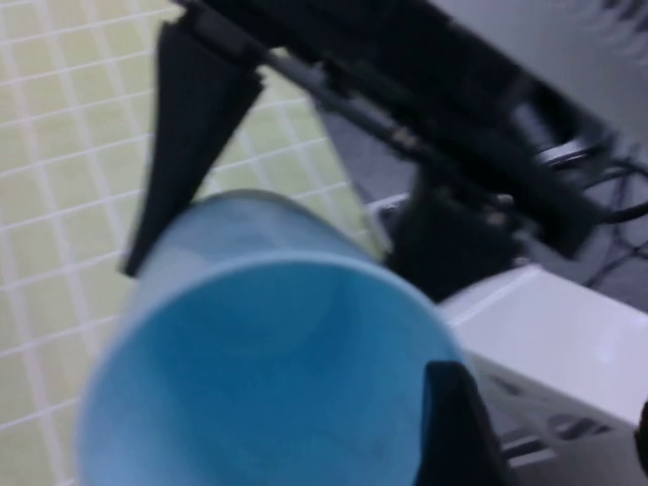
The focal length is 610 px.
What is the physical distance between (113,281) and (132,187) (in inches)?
3.46

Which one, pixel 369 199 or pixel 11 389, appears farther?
pixel 369 199

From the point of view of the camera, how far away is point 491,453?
8.0 cm

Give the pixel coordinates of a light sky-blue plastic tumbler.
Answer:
(254, 376)

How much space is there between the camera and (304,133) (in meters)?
0.565

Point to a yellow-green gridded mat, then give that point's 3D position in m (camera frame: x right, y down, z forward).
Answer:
(61, 152), at (-0.224, -0.082, 0.525)

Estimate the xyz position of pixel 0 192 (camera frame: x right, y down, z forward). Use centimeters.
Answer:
(-26.2, -4.5, 50.0)

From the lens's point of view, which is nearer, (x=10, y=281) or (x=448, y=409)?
(x=448, y=409)

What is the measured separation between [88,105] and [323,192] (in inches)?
8.82

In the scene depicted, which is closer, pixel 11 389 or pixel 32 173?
pixel 11 389

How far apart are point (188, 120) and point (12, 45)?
0.461m

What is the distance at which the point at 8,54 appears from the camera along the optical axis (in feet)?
1.881

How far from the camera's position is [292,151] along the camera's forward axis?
1.810 feet

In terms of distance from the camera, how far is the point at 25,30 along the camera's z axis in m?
0.590

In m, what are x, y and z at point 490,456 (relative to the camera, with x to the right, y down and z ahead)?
(0.021, 0.026, 0.078)

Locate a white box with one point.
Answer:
(547, 345)

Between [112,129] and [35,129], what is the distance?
0.209 ft

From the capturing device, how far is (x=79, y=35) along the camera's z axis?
593mm

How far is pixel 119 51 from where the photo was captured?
1.930 feet

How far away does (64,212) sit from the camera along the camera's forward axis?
49.6 centimetres
